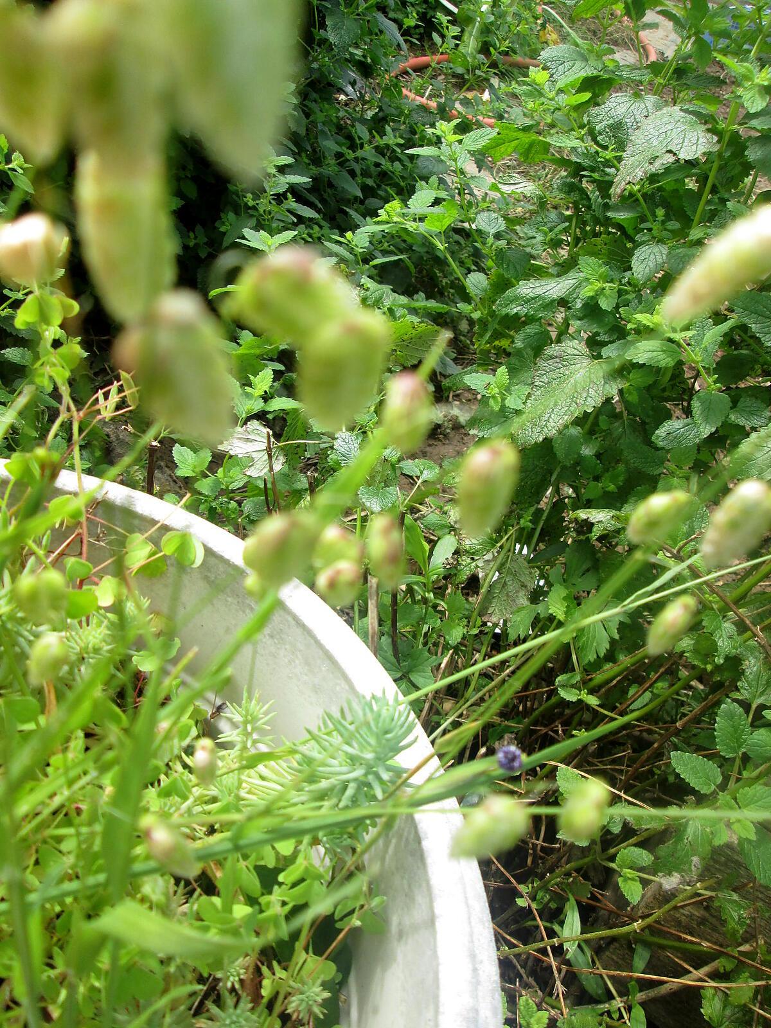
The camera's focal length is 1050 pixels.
- Is it the seed pod located at x=124, y=230 or the green seed head located at x=486, y=486 that's closer to the camera?
- The seed pod is in front.
- Looking at the seed pod located at x=124, y=230, how wide is it?
- Close to 0.9 centimeters.
- What is the true length of the green seed head located at x=486, y=486, not its size in pixels?
- Around 1.3 centimeters, longest side.
